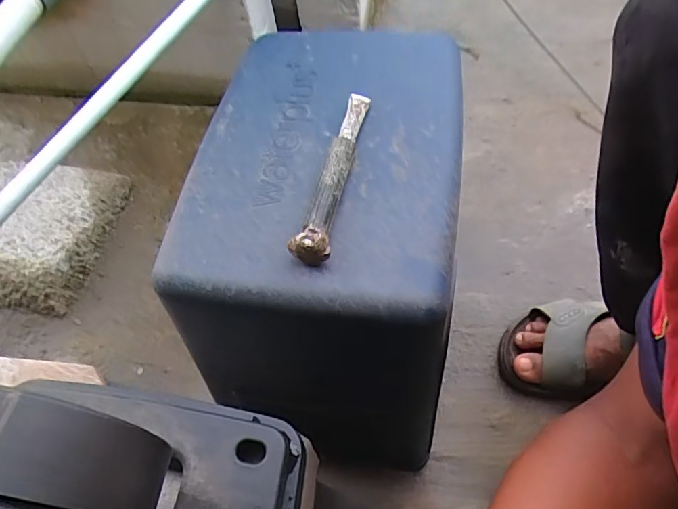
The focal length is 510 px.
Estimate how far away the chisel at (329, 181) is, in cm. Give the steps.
Opposite edges: (370, 100), (302, 262)
Actual size ≈ 11.8 cm
Size in pixels = √((370 - 302)² + (262 - 100)²) = 176 px
Distance from the camera = focal length · actual size / size in pixels = 510 · 11.8 / 176 = 34.2 cm
